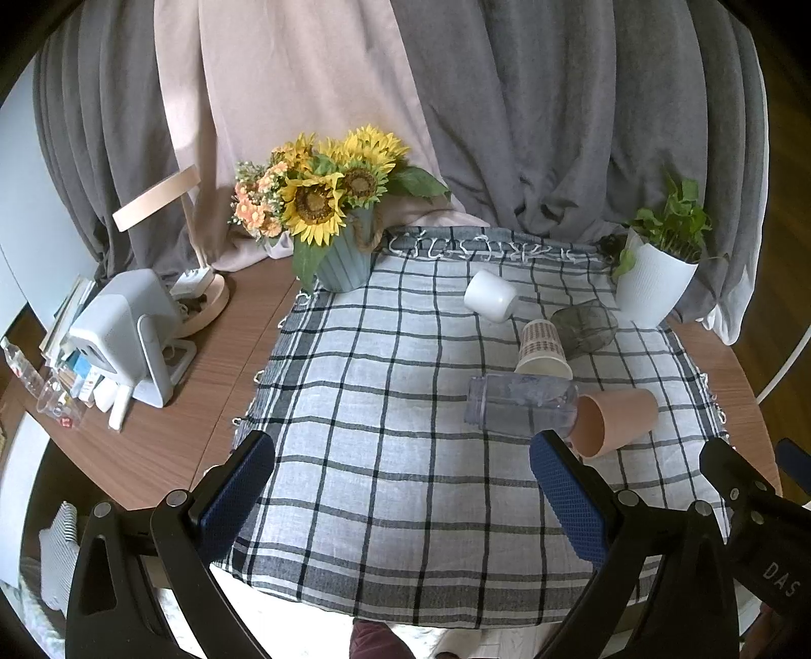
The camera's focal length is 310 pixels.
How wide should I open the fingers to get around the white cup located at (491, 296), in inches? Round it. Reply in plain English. The white cup located at (491, 296) measures 3 in across.
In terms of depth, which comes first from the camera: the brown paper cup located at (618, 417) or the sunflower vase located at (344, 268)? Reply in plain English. The nearer to the camera, of the brown paper cup located at (618, 417) and the sunflower vase located at (344, 268), is the brown paper cup.
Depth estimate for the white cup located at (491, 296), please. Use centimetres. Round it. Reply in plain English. From the viewpoint of this photo, the white cup located at (491, 296) is 43 cm away.
